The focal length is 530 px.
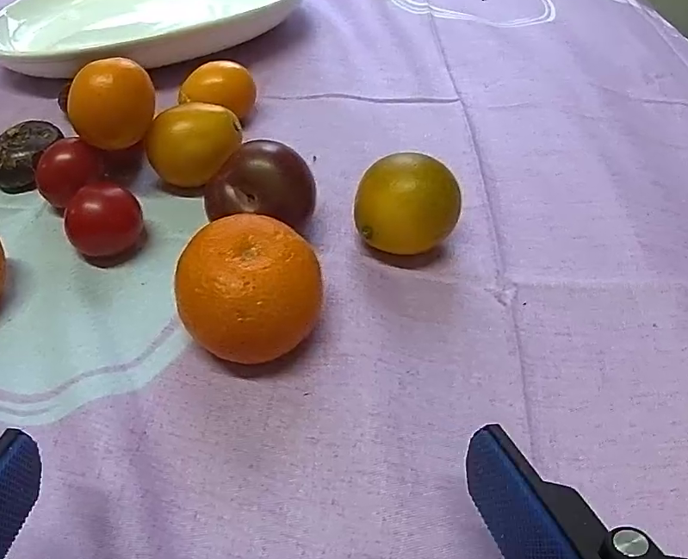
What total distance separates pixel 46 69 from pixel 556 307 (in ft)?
0.966

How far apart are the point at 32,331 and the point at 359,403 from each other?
0.117 m

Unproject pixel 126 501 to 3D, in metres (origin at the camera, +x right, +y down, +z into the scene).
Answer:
(-0.058, 0.062, 0.129)

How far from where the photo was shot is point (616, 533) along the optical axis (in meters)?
0.073

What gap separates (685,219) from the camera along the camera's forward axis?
22.4 centimetres

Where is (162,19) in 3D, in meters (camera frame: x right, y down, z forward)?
(-0.132, -0.200, 0.353)

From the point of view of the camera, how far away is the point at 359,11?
0.373 m

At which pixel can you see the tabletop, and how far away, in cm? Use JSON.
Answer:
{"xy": [554, 299], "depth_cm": 18.8}

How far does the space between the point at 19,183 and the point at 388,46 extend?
244 millimetres

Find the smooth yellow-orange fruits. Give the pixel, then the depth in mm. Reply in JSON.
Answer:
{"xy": [110, 102], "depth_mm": 186}

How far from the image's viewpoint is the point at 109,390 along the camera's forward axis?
6.01 inches

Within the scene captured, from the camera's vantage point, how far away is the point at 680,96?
31.6 cm

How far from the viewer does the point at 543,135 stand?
0.864 ft

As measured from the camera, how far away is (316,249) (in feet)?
0.658

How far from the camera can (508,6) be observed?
392 millimetres

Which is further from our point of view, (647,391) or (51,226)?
(51,226)

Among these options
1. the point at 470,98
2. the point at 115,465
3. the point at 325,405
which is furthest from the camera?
the point at 470,98

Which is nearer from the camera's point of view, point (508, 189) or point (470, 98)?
point (508, 189)
